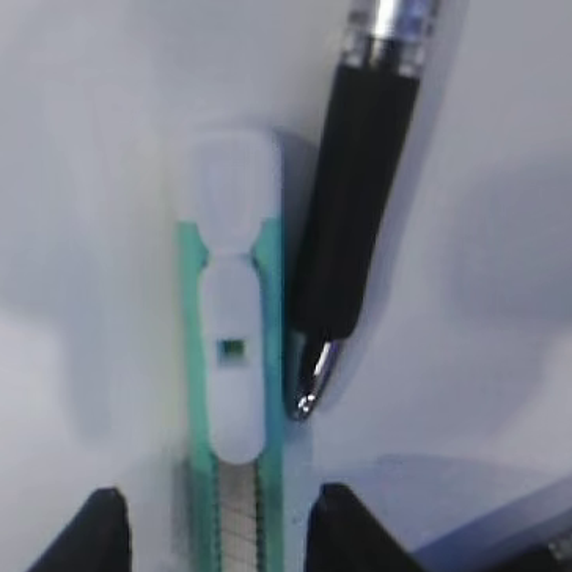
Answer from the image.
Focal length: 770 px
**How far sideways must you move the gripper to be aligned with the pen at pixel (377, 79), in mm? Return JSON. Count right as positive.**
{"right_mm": 23}

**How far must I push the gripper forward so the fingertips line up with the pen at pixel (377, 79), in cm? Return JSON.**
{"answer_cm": 1.0}

